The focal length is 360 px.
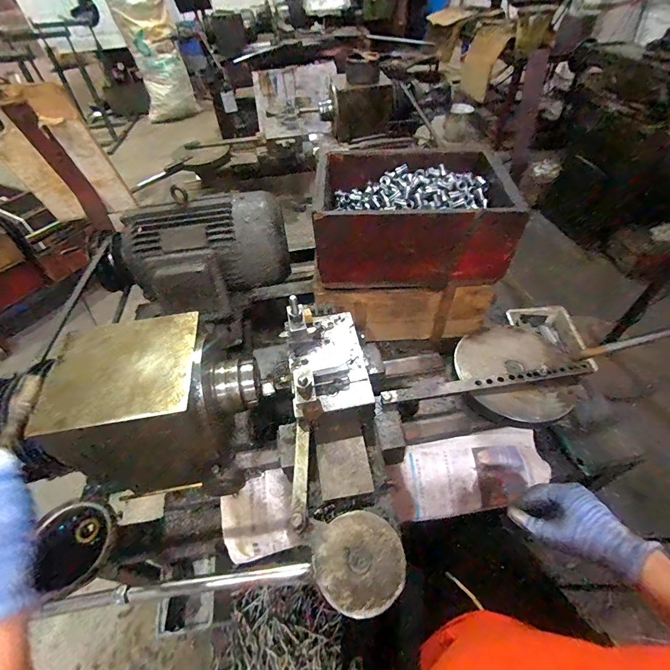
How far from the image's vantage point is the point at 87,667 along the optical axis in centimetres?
99.1

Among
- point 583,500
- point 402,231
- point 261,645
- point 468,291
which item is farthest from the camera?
point 261,645

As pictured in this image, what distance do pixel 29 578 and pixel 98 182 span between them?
81.2 cm

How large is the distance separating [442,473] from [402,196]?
50.4 cm

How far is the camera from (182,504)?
0.608 meters

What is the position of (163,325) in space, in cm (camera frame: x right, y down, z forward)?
(-22.7, -1.3, 47.6)

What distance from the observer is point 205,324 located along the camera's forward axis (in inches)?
27.64

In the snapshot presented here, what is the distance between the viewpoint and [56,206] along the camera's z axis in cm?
85.2

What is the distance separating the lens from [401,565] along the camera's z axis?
0.389 metres

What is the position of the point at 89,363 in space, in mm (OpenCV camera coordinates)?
(-300, 34, 440)

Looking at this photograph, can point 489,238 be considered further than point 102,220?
No

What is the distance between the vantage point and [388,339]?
0.787 metres

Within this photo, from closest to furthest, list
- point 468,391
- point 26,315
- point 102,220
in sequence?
point 468,391 → point 102,220 → point 26,315

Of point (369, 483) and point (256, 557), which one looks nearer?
point (369, 483)

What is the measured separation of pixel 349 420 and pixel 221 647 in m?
0.949

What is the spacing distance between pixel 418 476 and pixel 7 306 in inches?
83.44

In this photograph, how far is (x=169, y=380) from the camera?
421mm

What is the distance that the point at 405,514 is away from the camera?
593 mm

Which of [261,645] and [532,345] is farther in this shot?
[261,645]

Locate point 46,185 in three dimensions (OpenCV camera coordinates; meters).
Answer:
(-0.644, -0.333, 0.800)

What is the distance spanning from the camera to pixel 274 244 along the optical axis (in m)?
0.699

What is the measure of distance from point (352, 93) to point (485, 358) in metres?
0.967

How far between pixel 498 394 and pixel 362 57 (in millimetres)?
1097
